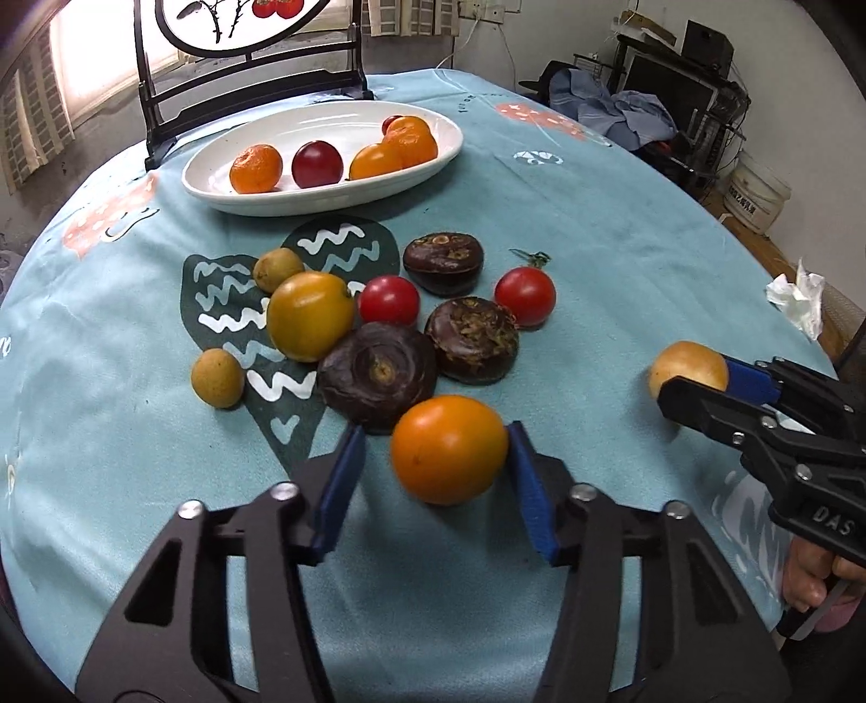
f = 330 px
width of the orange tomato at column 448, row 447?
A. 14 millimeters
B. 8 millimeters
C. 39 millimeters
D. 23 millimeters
C
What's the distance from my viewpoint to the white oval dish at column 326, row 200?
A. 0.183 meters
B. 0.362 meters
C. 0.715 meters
A
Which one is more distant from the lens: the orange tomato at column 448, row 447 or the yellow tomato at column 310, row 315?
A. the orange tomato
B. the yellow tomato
B
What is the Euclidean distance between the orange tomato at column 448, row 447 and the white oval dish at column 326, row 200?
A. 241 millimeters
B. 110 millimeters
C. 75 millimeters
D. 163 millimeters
D
